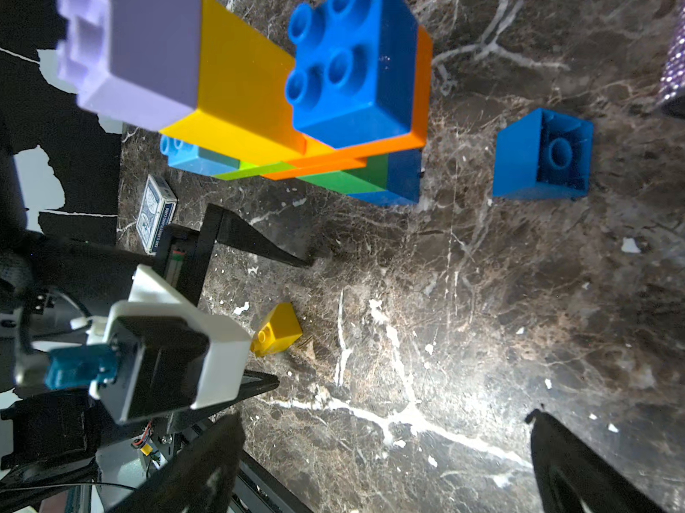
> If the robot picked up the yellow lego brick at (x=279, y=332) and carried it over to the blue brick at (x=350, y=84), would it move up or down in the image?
up
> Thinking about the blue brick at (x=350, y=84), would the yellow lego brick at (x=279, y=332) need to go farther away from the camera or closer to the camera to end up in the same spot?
closer
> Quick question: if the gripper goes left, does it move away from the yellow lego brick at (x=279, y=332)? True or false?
false
